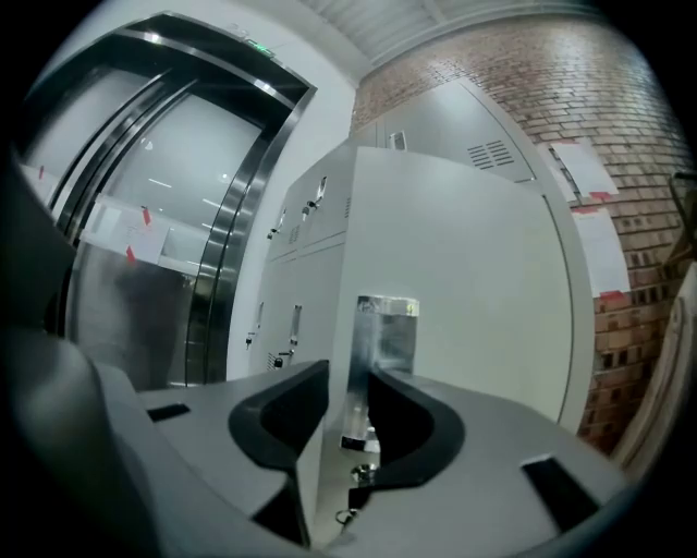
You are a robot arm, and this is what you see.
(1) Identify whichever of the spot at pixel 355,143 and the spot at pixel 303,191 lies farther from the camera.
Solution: The spot at pixel 303,191
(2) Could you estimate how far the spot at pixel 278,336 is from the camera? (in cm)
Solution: Around 46.9 cm
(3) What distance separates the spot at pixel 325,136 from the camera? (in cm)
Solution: Around 116.4 cm
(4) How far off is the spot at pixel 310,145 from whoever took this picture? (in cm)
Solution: Around 103.0 cm
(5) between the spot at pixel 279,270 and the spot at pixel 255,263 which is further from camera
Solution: The spot at pixel 255,263
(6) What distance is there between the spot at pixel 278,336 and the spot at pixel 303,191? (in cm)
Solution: Around 57.0 cm
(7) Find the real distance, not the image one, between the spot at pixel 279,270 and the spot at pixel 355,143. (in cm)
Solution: Around 52.5 cm
